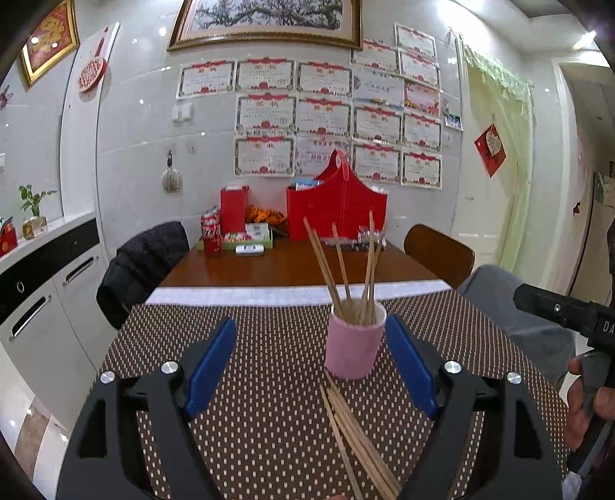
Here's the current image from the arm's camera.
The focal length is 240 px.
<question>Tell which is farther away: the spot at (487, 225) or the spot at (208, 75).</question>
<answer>the spot at (487, 225)</answer>
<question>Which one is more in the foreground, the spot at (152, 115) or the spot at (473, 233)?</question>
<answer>the spot at (152, 115)</answer>
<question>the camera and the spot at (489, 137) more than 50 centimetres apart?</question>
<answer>yes</answer>
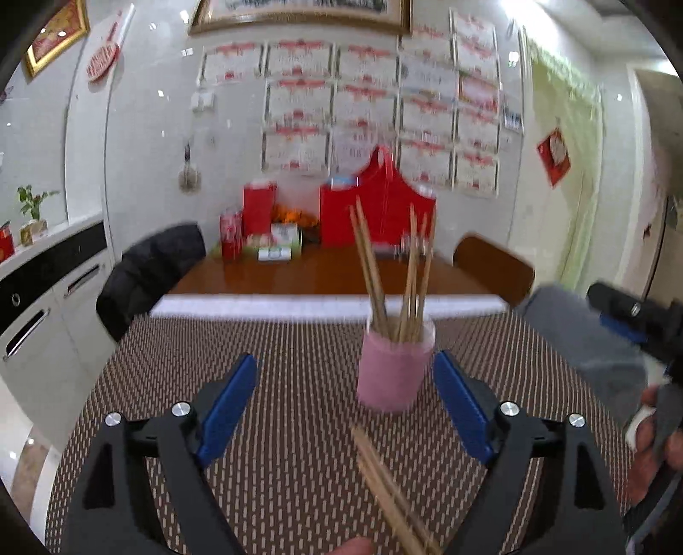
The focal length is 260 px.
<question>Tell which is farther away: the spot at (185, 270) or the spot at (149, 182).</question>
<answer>the spot at (149, 182)</answer>
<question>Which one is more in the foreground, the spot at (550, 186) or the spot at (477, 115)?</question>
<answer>the spot at (477, 115)</answer>
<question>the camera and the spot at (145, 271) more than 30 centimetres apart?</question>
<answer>yes</answer>
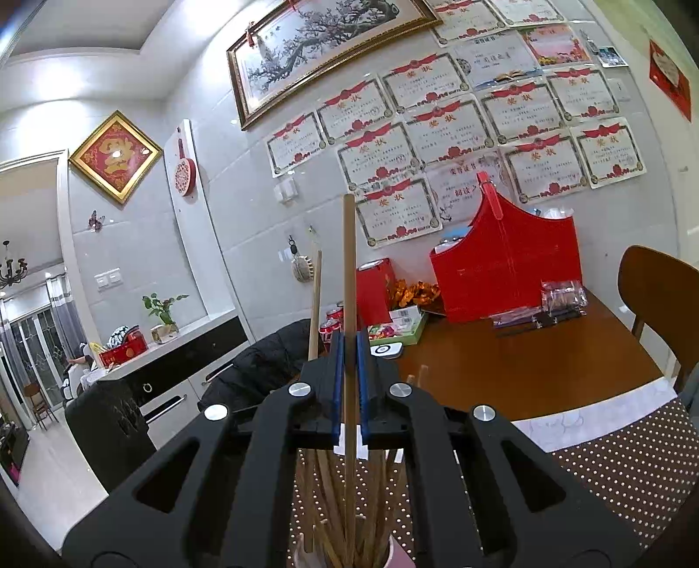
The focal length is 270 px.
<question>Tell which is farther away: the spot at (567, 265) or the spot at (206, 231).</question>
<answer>the spot at (206, 231)</answer>
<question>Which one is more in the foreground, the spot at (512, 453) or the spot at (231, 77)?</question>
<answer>the spot at (512, 453)</answer>
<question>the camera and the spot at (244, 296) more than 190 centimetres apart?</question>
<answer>no</answer>
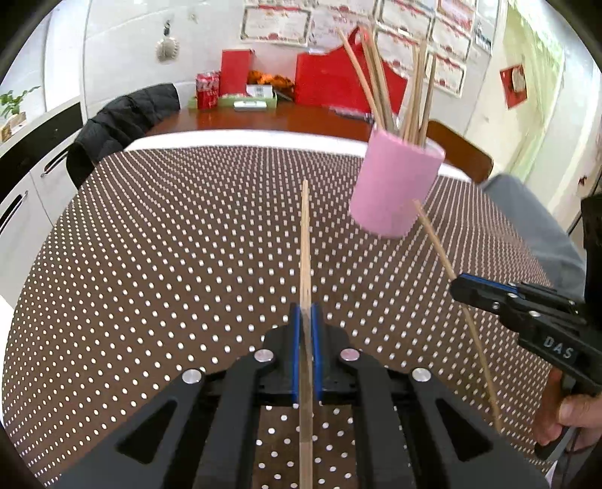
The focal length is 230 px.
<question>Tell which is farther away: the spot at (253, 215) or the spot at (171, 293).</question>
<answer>the spot at (253, 215)</answer>
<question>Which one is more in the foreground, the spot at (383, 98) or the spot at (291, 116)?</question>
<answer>the spot at (383, 98)</answer>
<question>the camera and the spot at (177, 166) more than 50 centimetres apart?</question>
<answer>no</answer>
